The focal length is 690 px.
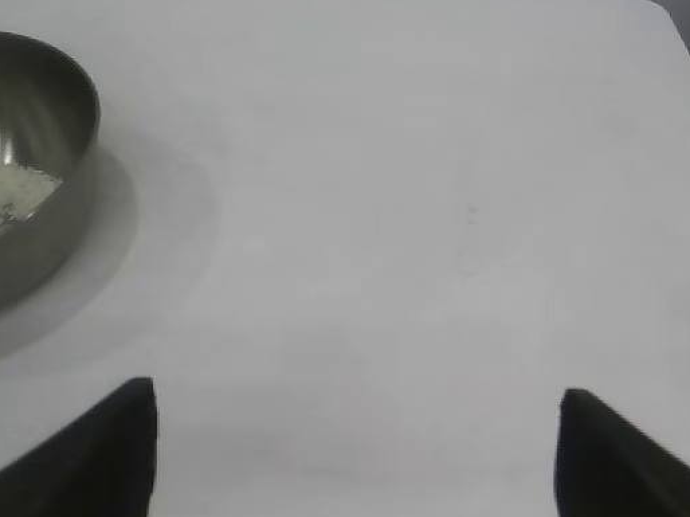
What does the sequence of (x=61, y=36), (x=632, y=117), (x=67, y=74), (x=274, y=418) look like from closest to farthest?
(x=274, y=418)
(x=67, y=74)
(x=632, y=117)
(x=61, y=36)

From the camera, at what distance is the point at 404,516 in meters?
0.333

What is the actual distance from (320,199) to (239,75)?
0.536ft

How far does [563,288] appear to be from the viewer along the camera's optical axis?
423 mm

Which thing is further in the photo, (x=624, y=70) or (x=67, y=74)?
(x=624, y=70)

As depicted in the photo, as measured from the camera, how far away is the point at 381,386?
0.379 metres

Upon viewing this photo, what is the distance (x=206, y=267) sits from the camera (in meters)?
0.436

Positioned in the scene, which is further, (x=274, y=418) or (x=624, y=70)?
(x=624, y=70)

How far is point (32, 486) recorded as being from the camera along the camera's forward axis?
3.37 inches

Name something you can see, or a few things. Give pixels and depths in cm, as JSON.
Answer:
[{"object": "rice container", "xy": [6, 167], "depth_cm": 48.3}]

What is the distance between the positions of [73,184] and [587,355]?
30.0 cm

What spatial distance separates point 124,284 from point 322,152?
0.172 meters

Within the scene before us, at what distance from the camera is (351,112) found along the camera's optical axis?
54.0 centimetres

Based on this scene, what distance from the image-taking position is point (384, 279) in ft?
1.404

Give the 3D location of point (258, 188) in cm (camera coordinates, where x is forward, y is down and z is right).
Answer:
(48.3, -4.9, -6.0)

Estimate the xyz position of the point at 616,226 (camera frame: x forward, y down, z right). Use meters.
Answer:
(0.457, -0.022, 0.182)

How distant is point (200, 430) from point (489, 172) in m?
0.268

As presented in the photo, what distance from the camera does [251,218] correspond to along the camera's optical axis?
1.524ft
